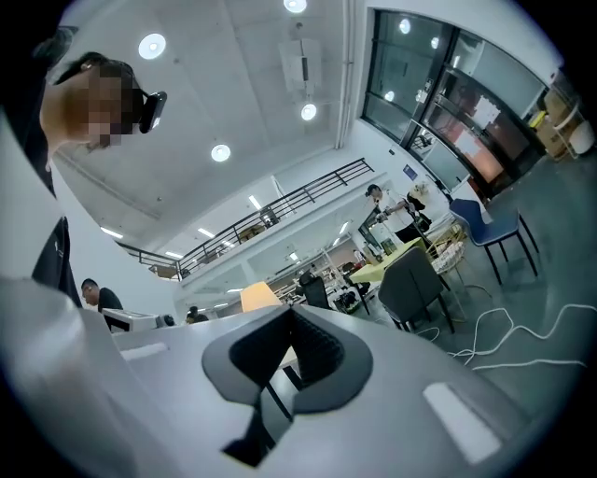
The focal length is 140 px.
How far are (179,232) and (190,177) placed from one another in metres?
2.106

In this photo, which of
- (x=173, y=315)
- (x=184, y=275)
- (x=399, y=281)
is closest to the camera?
(x=399, y=281)

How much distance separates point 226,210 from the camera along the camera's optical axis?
604.9 centimetres

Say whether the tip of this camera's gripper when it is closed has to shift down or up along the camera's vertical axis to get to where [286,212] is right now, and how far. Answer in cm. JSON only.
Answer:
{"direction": "up", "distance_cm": 75.7}

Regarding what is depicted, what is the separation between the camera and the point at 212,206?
462.1cm

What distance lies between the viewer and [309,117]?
3575 mm

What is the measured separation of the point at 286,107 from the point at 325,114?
1599 millimetres

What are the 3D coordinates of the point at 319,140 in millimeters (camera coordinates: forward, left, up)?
(5021, -1002, 3816)

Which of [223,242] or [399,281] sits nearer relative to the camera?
[399,281]

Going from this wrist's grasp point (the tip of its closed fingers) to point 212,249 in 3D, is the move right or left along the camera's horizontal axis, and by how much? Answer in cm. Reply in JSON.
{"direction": "left", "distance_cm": 267.5}

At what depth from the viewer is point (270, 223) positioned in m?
4.421

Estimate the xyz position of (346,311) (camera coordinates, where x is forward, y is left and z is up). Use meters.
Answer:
(2.589, -1.062, -1.557)

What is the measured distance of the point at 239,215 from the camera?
6.772m

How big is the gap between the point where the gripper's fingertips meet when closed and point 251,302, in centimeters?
62.1

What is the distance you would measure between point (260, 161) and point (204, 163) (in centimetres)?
200.7

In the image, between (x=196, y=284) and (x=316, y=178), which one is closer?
(x=196, y=284)

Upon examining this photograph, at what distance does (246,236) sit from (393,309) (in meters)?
4.198

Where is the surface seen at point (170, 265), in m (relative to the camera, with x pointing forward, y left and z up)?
(3.816, 4.210, -1.029)

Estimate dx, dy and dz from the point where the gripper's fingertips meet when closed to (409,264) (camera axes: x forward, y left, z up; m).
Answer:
(0.614, -0.719, -0.129)

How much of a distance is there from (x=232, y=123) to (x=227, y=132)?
0.323 m

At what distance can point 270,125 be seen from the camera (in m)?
4.135

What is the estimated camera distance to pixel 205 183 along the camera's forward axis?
15.366ft

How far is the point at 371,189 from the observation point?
7.461 feet

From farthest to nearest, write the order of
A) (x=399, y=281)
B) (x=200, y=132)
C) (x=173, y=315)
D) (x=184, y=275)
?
1. (x=184, y=275)
2. (x=200, y=132)
3. (x=173, y=315)
4. (x=399, y=281)

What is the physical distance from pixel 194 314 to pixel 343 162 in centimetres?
658.3

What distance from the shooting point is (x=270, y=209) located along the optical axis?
432.0 centimetres

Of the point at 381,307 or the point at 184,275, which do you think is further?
the point at 184,275
